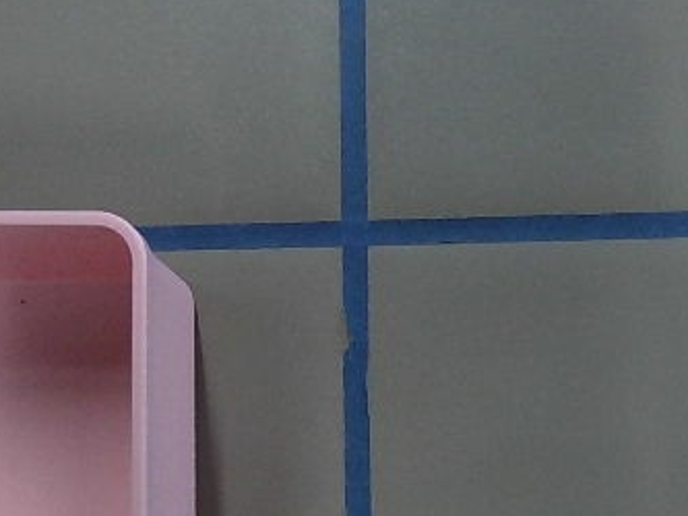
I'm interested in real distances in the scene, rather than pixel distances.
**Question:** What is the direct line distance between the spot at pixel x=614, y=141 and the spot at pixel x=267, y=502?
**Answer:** Around 19.5 centimetres.

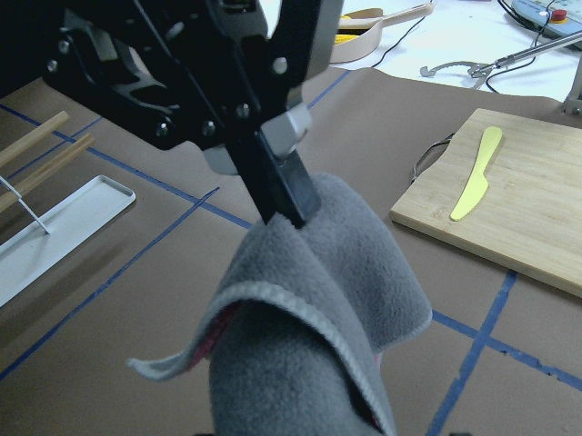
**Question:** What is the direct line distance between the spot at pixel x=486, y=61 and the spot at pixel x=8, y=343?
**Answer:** Around 99.9 centimetres.

